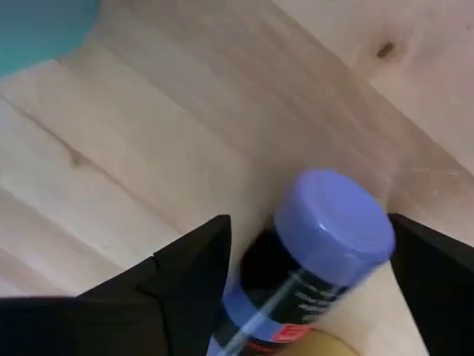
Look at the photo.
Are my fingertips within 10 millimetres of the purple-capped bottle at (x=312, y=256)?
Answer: No.
